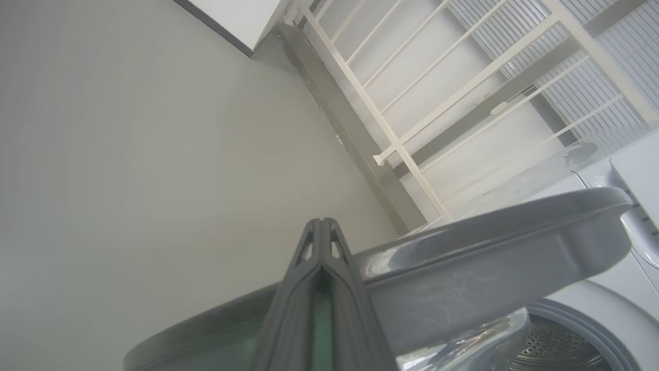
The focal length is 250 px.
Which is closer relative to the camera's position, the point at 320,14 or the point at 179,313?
the point at 179,313

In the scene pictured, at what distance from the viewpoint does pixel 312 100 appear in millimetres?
1474

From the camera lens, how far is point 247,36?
1.20 metres

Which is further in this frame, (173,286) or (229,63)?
(229,63)

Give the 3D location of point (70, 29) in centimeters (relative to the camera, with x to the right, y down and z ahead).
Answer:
(-78.1, -50.2, 69.9)

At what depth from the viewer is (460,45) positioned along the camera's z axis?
104.6cm

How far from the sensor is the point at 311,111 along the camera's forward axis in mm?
1415

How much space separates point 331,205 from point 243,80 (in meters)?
0.71

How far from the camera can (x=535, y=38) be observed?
3.071ft

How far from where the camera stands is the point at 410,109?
1233mm

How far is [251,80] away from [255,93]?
0.09m

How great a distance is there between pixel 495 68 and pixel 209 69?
1.18 meters

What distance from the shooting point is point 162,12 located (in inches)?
40.30

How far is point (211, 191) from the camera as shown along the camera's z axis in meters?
0.77

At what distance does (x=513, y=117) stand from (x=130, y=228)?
1.40 m

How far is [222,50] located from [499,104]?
50.07 inches

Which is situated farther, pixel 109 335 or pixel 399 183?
pixel 399 183

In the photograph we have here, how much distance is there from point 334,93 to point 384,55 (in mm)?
343

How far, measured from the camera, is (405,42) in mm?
1143

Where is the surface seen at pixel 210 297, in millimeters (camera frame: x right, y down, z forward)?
(-296, 250, 619)

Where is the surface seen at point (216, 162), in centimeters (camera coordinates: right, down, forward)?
(-37.8, -11.2, 83.6)

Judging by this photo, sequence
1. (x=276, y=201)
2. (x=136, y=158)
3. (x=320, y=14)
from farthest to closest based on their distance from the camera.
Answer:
(x=320, y=14) → (x=276, y=201) → (x=136, y=158)

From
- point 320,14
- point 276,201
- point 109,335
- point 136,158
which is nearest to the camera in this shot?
point 109,335
